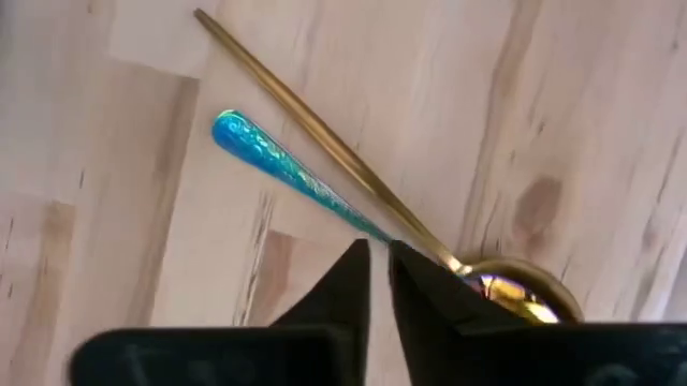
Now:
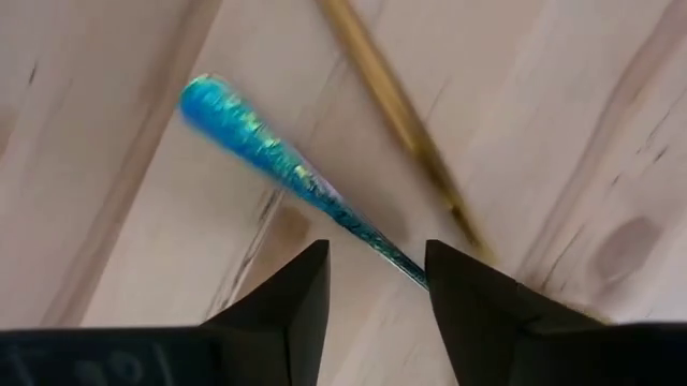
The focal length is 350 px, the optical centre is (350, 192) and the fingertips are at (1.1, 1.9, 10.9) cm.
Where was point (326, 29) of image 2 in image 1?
[271, 101]
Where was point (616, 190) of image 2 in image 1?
[516, 161]
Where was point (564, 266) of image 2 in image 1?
[494, 227]
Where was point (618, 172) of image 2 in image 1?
[513, 147]
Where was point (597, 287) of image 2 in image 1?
[525, 239]
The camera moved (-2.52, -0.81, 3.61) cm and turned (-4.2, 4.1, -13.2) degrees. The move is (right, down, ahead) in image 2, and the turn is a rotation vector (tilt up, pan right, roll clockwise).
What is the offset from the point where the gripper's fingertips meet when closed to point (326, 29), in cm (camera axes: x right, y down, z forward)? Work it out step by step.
Match in image 1: (271, 101)
Lens distortion: small
With the camera's turn undone = (271, 101) rotated by (4.2, -4.1, 13.2) degrees = (269, 52)
Disparity in x = 269 - 326 = -57 px
Pixels from centre = 269 - 350 = -81 px
Depth = (focal length * move right - pixels from centre * move ahead) / disparity = (350 * (-2.52) - (-81) * 3.61) / (-57) = (-882 - (-292.41)) / (-57) = -589.59 / (-57) = 10.3 cm
Right of the camera = (x - centre x) * depth / focal length = (326 - 350) * 10.3 / 350 = -0.7 cm
Down from the camera = (y - centre y) * depth / focal length = (29 - 192) * 10.3 / 350 = -4.8 cm
Offset = (right, down, depth) - fingertips = (-0.7, -4.8, 10.3) - (1.1, 1.9, 10.9) = (-1.8, -6.7, -0.6) cm
Would the fingertips close on that exact spot? no
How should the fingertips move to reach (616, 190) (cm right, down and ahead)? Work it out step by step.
Match in image 1: (516, 161)
Lens distortion: small
With the camera's turn undone = (516, 161) rotated by (4.2, -4.1, 13.2) degrees = (493, 172)
Disparity in x = 493 - 616 = -123 px
Pixels from centre = 493 - 350 = 143 px
Depth = (focal length * move right - pixels from centre * move ahead) / disparity = (350 * (-2.52) - 143 * 3.61) / (-123) = (-882 - 516.23) / (-123) = -1398.23 / (-123) = 11.4 cm
Right of the camera = (x - centre x) * depth / focal length = (616 - 350) * 11.4 / 350 = 8.7 cm
Down from the camera = (y - centre y) * depth / focal length = (190 - 192) * 11.4 / 350 = -0.1 cm
Offset = (right, down, depth) - fingertips = (8.7, -0.1, 11.4) - (1.1, 1.9, 10.9) = (7.6, -2.0, 0.5) cm
Would the fingertips close on that exact spot? no
